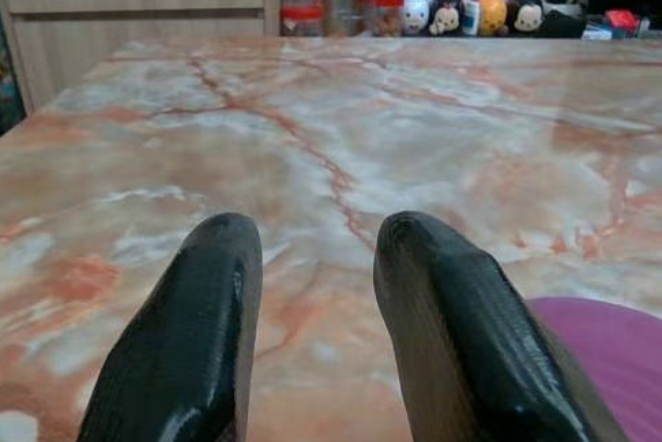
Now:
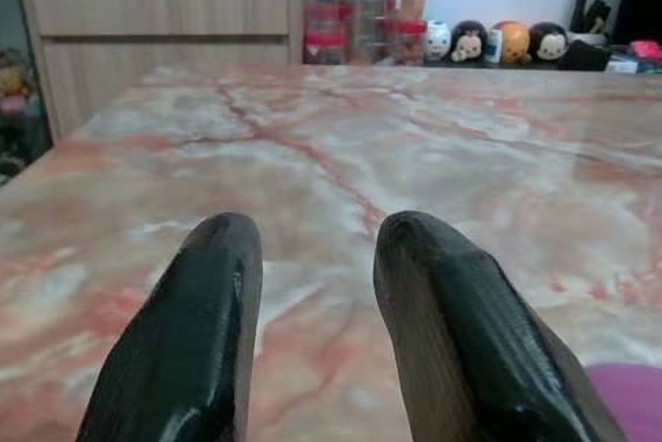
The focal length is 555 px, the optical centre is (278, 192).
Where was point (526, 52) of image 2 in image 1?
[503, 23]
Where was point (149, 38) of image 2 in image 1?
[122, 14]
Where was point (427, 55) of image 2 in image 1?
[404, 28]
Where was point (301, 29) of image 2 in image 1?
[277, 2]
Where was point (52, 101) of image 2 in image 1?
[25, 80]
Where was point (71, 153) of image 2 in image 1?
[40, 126]
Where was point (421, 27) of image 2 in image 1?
[399, 0]
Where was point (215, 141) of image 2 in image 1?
[186, 111]
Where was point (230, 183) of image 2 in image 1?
[200, 152]
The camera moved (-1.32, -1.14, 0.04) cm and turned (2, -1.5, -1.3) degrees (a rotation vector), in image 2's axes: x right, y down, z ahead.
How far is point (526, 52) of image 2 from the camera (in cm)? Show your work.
In image 1: (503, 23)
Lens distortion: small
With the camera's turn undone = (503, 23) rotated by (-2, 1.5, 1.3) degrees = (521, 48)
Parallax in x = 521 − 526 = -5 px, too small to triangulate
Estimated depth ≈ 160.1 cm
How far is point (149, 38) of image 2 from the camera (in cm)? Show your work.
In image 1: (122, 14)
Lens distortion: small
With the camera's turn undone = (122, 14) rotated by (-2, 1.5, 1.3) degrees = (143, 33)
Parallax in x = 143 − 149 = -6 px, too small to triangulate
Estimated depth ≈ 120.8 cm
